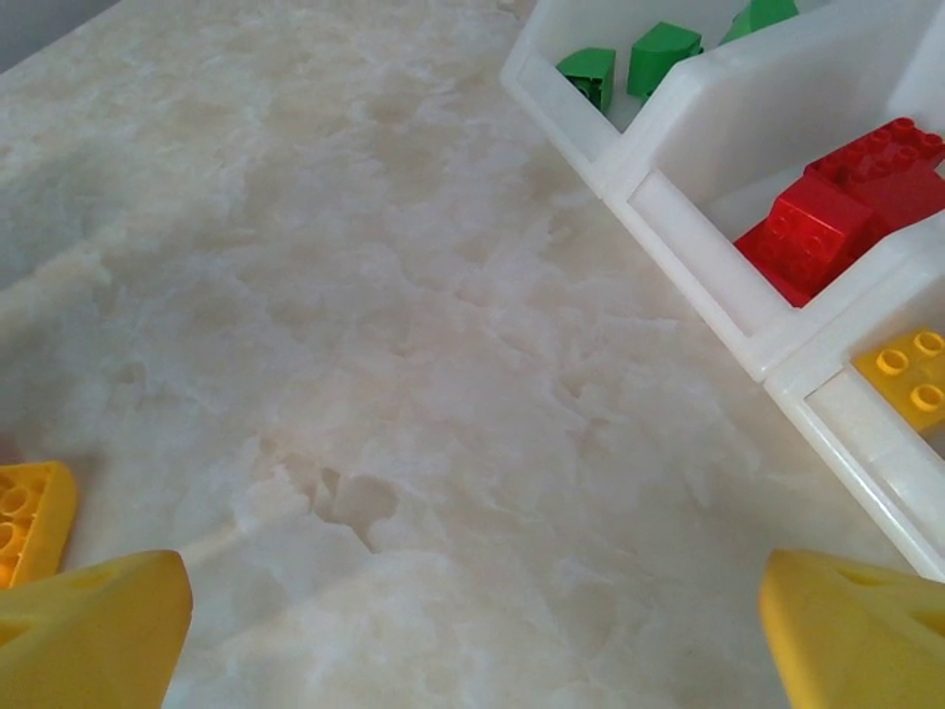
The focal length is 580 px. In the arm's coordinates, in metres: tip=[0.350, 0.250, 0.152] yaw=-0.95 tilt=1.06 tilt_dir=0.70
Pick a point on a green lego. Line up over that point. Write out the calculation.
Green lego: pixel (668, 43)
Spot straight below the gripper: (525, 676)
Error right in the image: about 0.106 m
Error up in the image: about 0.324 m
Image right, in the arm's axes = (cos(yaw), sin(yaw)) = (cos(-0.95), sin(-0.95)) = (0.582, -0.813)
Image up, in the arm's axes = (-sin(yaw), cos(yaw)) = (0.813, 0.582)
Move = error right * image right + error up * image up = 0.106 * (0.582, -0.813) + 0.324 * (0.813, 0.582) = (0.325, 0.102) m
Goal = tip + move = (0.350, 0.250) + (0.325, 0.102) = (0.675, 0.352) m
Length of the move = sqrt(0.325^2 + 0.102^2) = 0.341 m
Lined up already (within 0.02 m)? 0.341 >= 0.02, so no
